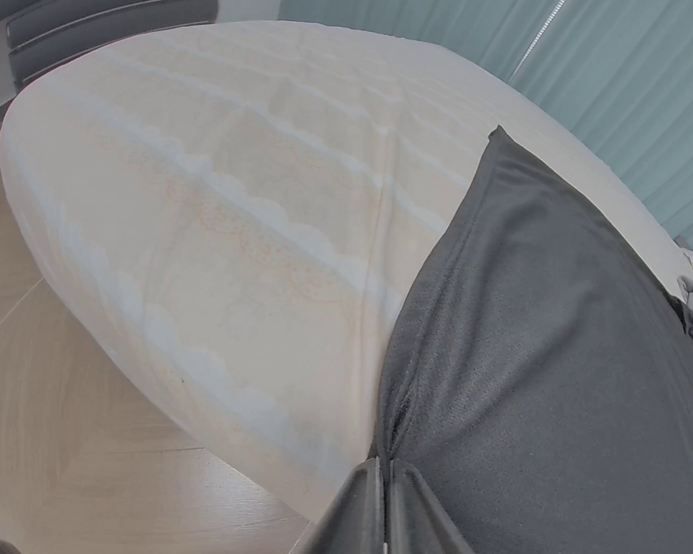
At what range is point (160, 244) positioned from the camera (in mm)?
121

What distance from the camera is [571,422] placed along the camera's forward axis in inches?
4.34

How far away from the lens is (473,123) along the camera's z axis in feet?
1.10

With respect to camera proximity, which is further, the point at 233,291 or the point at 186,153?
the point at 186,153

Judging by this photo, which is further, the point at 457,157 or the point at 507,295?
the point at 457,157

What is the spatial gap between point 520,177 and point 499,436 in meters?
0.25

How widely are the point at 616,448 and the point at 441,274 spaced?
17.0 cm

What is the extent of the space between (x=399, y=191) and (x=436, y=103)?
0.810ft

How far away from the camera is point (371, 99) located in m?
0.27

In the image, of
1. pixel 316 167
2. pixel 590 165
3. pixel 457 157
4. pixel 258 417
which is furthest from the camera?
pixel 590 165

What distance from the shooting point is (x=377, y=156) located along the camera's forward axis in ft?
0.67

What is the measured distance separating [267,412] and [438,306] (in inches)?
3.62

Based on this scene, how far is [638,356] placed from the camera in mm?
153

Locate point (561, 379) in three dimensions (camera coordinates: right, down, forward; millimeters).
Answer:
(126, 57, 124)

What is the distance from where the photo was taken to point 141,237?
12.1 centimetres

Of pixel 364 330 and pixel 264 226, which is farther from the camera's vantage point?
pixel 264 226

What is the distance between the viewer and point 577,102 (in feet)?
3.30

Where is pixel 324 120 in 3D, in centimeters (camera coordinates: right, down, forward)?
(-2.1, -12.8, 21.8)

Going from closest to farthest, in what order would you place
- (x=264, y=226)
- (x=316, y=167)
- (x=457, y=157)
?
(x=264, y=226)
(x=316, y=167)
(x=457, y=157)

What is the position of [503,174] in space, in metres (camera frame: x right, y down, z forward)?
(0.148, -0.105, 0.239)

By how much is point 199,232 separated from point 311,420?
100 mm

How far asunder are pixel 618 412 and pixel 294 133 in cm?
30.6

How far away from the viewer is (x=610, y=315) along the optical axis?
0.551 feet
